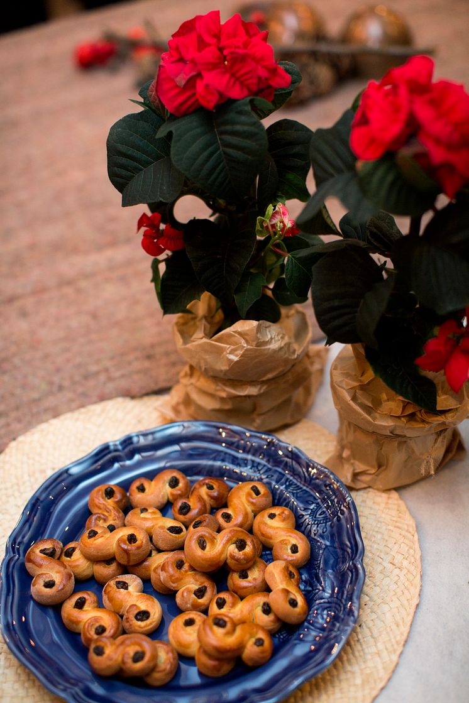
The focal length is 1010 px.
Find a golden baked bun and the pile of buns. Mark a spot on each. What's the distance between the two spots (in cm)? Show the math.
Golden baked bun: pixel (134, 658), depth ≈ 75.2 cm
Pile of buns: pixel (176, 574), depth ≈ 81.1 cm
Difference in the image plane ≈ 5.7 cm
Depth difference = 81.1 - 75.2 = 5.9 cm
Straight-line distance = sqrt(difference in the image plane^2 + depth difference^2) = sqrt(5.7^2 + 5.9^2) = 8.2 cm
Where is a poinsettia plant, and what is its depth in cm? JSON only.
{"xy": [217, 171], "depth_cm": 78.4}
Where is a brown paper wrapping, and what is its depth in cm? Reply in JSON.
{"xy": [245, 368], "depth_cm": 90.3}
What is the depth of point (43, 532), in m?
0.870
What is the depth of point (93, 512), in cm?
87.5
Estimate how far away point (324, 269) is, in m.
0.788
